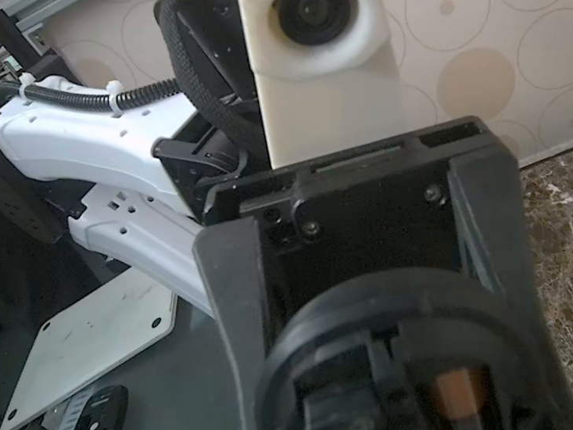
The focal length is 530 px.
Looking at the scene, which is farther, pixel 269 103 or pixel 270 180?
pixel 270 180

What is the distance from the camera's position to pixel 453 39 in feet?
2.02

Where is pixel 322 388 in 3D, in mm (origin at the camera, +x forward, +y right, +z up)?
(100, 8, -30)

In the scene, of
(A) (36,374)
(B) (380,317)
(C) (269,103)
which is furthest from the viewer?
(A) (36,374)

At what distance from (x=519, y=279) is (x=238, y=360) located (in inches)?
2.81

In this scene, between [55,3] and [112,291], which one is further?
[112,291]

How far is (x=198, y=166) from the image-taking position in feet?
1.01

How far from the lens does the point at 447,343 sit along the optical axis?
0.09 metres

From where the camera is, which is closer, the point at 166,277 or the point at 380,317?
the point at 380,317

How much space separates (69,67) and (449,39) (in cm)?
47.8

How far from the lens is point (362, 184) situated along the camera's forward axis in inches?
6.26

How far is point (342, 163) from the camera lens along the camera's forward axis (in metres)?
0.17

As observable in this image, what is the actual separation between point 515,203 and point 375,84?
2.09 inches

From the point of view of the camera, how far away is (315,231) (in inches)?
6.65

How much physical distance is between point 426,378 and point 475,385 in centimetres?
1.2

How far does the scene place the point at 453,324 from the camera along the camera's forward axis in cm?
9.3

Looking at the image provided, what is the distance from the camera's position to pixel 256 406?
10.7 cm

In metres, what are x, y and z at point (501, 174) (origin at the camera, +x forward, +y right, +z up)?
(0.146, 0.064, 0.011)

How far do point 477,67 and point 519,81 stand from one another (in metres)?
0.06

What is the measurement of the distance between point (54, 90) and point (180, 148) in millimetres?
141

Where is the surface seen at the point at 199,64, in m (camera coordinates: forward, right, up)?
(0.232, -0.036, 0.061)

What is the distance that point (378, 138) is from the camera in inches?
6.87

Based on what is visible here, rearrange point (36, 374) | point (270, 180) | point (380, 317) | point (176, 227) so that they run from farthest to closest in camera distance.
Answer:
1. point (36, 374)
2. point (176, 227)
3. point (270, 180)
4. point (380, 317)
